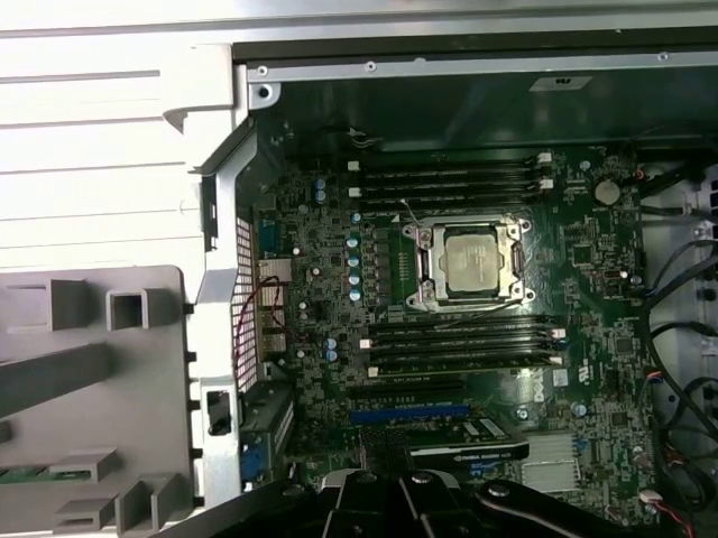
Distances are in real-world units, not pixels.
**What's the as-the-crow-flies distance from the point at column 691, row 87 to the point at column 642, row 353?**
About 8.1in

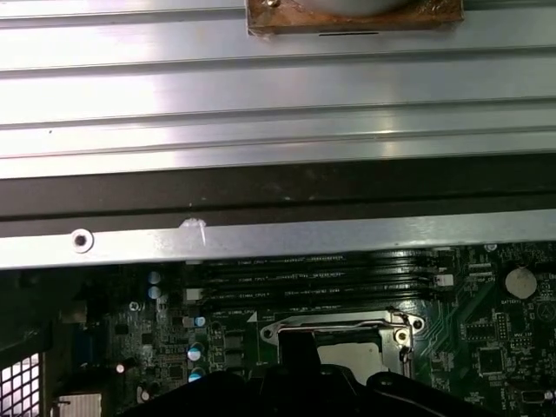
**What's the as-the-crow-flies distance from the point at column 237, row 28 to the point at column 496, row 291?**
About 10.0in

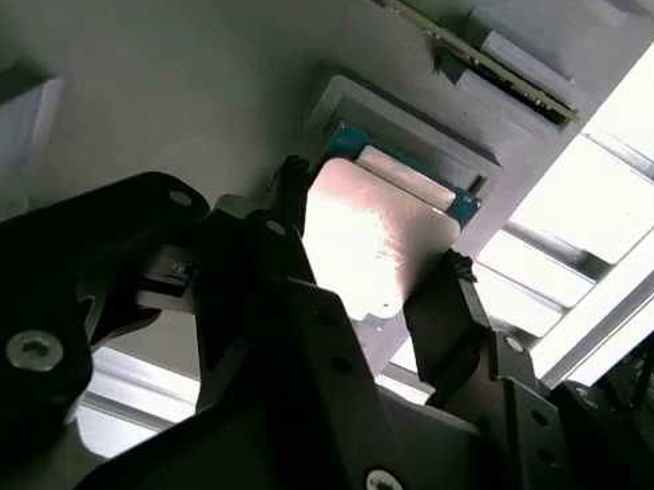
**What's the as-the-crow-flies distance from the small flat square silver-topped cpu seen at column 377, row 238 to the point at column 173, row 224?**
About 2.4in

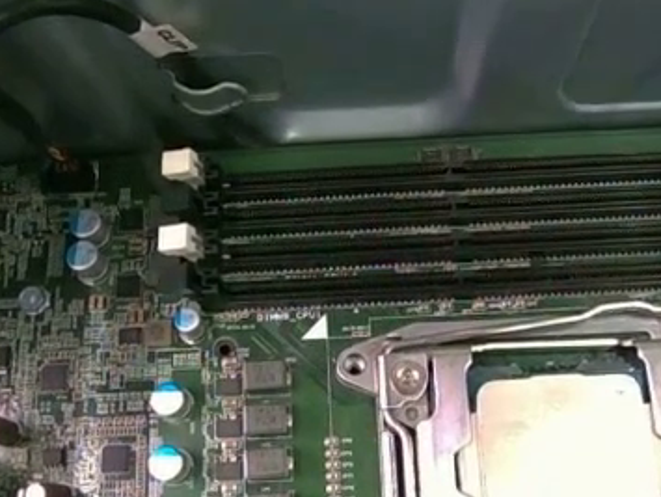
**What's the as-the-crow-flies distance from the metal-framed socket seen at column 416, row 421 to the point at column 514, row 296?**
About 1.6in

